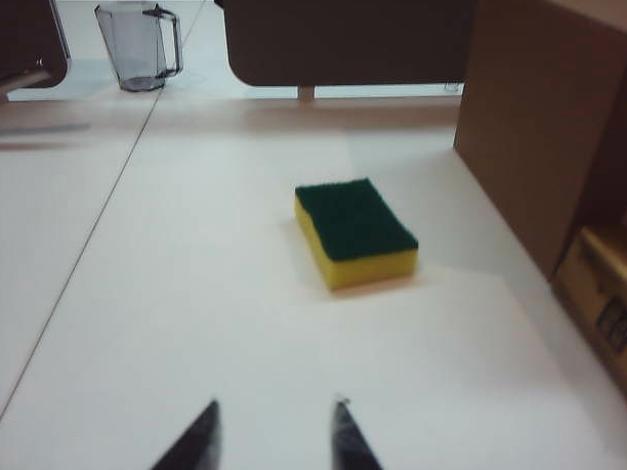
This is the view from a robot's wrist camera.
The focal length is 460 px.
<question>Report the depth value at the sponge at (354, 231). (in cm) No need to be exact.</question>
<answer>It's 35 centimetres away.</answer>
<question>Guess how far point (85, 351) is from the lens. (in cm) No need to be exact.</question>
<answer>Approximately 29 centimetres.</answer>
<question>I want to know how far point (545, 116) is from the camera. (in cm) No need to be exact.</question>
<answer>It's about 34 centimetres away.</answer>
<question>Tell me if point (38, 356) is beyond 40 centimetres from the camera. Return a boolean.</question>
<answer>False</answer>
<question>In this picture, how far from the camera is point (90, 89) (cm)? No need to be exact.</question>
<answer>Approximately 66 centimetres.</answer>
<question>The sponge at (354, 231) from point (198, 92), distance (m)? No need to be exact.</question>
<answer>About 0.42 metres, straight-line.</answer>
